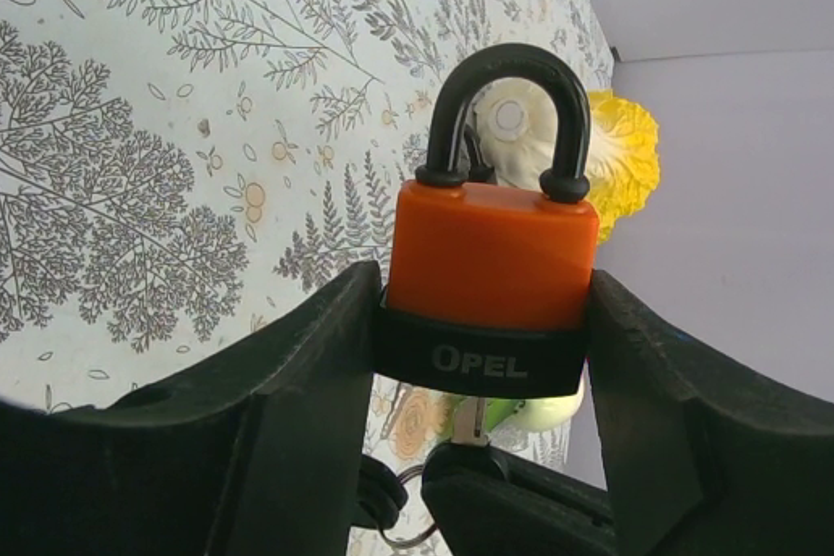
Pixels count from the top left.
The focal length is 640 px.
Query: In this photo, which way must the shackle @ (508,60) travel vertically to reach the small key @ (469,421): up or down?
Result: Down
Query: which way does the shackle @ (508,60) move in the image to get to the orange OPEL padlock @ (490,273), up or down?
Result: Down
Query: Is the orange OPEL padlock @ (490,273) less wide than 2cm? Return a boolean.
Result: False
